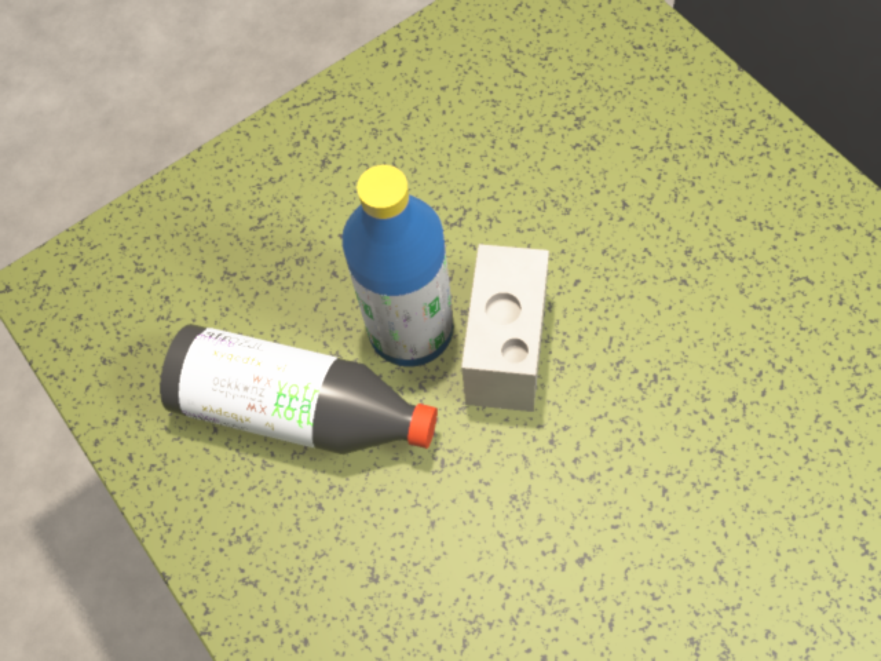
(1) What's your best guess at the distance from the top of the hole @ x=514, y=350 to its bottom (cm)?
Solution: 1.3 cm
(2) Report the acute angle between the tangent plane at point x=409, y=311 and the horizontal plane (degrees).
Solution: 90 degrees
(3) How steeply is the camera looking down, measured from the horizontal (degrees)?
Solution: 65 degrees
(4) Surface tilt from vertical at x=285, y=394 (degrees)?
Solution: 70 degrees
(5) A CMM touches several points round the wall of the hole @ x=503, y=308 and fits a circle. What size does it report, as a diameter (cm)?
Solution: 2.5 cm
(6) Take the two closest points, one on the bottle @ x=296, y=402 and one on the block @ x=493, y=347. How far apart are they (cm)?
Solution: 2.4 cm
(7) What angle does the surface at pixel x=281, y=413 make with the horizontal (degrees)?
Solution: 45 degrees
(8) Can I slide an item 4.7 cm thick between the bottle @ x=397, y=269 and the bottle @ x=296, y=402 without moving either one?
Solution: no
